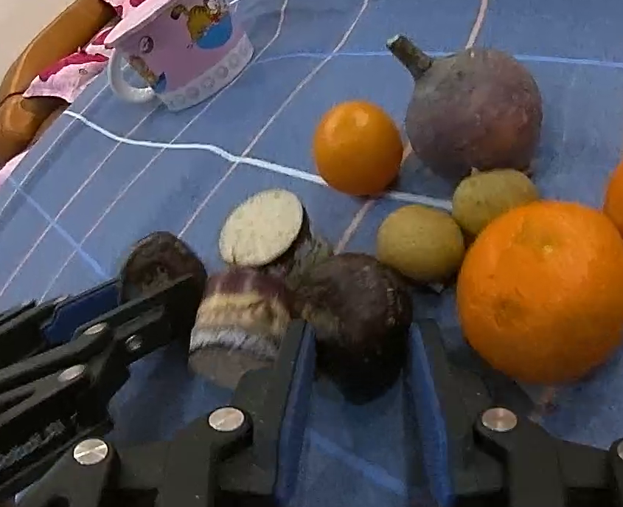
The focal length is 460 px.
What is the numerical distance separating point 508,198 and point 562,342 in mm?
51

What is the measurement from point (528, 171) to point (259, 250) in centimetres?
9.8

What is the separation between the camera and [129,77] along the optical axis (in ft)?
1.218

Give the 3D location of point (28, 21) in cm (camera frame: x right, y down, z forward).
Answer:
(-195.7, -147.8, 231.3)

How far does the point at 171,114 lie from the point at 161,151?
0.201 ft

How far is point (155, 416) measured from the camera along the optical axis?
164mm

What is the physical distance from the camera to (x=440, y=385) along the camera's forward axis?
3.46 inches

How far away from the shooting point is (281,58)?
29.6 cm

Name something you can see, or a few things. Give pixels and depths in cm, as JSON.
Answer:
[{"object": "grey-purple stemmed fruit", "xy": [474, 114], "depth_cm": 12.7}]

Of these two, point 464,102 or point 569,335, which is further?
point 464,102

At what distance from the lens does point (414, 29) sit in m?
0.233

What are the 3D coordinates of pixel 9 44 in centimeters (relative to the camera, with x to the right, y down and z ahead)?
(-197.3, -125.6, 219.3)

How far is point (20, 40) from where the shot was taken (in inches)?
89.08

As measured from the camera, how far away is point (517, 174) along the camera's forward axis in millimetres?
127

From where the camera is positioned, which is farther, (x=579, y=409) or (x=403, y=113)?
(x=403, y=113)

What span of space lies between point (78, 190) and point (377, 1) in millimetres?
271

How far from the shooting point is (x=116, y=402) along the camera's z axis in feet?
0.584
